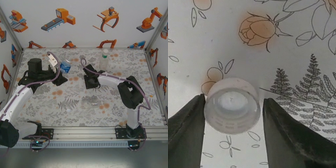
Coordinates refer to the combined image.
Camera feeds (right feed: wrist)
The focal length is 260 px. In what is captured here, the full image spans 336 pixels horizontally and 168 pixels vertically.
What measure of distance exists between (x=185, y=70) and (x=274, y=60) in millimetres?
51

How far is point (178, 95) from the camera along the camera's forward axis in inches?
6.20

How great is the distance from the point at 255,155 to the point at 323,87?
2.53 inches

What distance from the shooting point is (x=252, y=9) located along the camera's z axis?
0.131 m

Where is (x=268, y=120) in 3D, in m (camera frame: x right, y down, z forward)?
(0.008, 0.017, 0.125)

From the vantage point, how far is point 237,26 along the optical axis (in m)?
0.136

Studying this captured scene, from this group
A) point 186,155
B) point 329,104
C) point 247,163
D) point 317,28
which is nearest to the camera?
point 186,155

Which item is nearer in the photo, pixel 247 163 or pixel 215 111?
pixel 215 111

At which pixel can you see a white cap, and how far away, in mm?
(232, 103), 138 mm

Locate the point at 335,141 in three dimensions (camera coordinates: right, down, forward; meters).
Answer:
(0.052, 0.036, 0.167)

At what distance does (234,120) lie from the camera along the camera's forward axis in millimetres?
140

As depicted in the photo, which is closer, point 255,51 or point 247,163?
point 255,51

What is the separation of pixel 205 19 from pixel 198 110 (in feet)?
0.159

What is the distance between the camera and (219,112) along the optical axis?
5.46 inches

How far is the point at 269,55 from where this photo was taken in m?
0.143

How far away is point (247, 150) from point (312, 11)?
0.097 metres

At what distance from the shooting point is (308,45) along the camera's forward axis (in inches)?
5.46

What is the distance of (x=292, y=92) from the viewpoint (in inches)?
6.00
